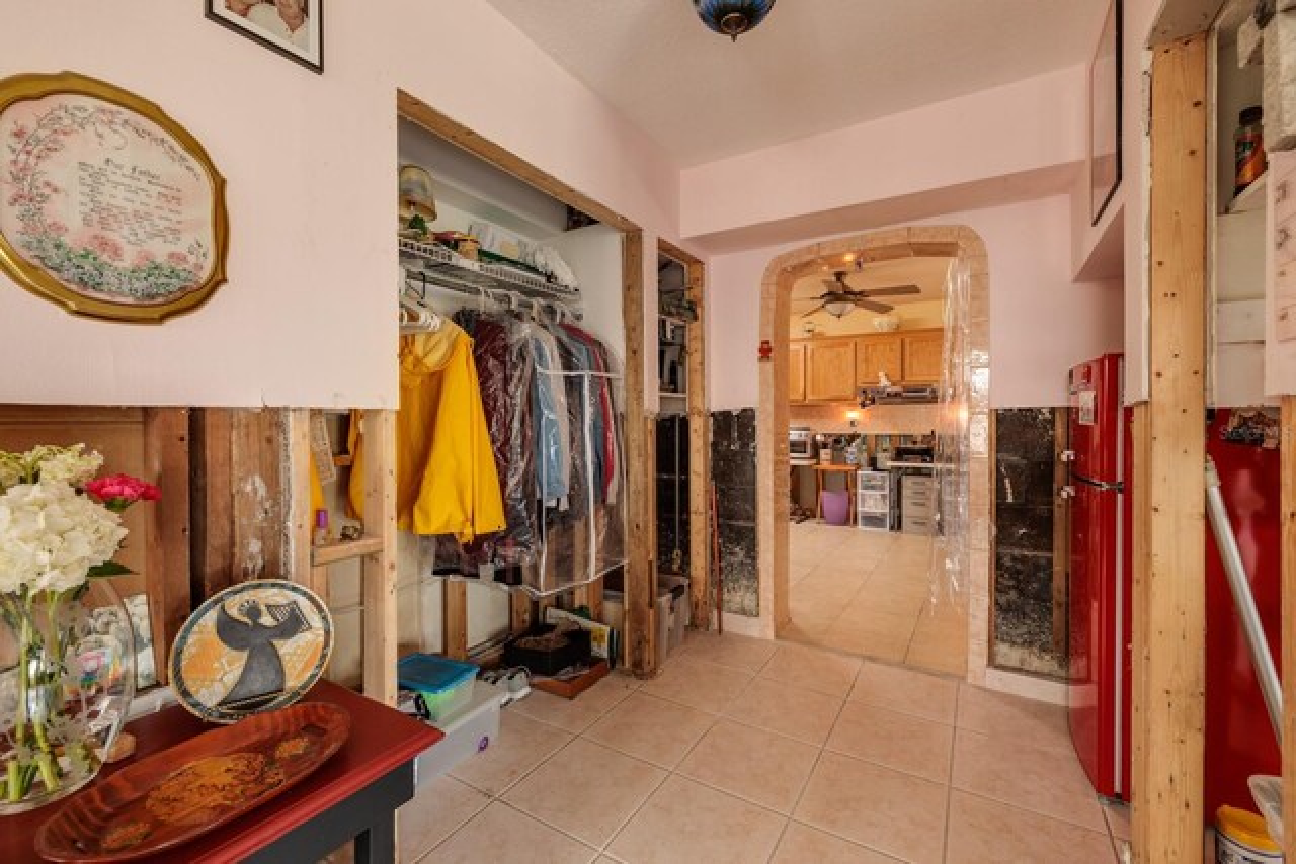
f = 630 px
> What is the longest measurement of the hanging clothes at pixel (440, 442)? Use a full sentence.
Measured along its longest side, the hanging clothes at pixel (440, 442) is about 0.62m.
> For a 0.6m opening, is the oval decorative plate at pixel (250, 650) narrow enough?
yes
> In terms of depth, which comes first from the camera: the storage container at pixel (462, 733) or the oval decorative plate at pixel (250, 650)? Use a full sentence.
Of the storage container at pixel (462, 733) and the oval decorative plate at pixel (250, 650), the camera is closer to the oval decorative plate.
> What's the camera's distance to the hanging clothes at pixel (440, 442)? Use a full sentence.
The hanging clothes at pixel (440, 442) sits 1.84m from the camera.
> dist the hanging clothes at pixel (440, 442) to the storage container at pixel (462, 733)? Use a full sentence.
The hanging clothes at pixel (440, 442) and the storage container at pixel (462, 733) are 0.89m apart.
